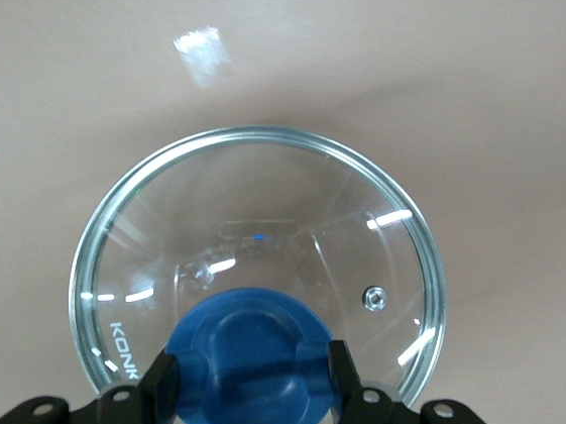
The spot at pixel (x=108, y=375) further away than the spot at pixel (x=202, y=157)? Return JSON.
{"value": false}
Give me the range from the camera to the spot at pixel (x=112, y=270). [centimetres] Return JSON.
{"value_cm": 24.3}
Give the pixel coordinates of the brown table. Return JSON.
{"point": [440, 54]}
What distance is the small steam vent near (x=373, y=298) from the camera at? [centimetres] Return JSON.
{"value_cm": 25.9}
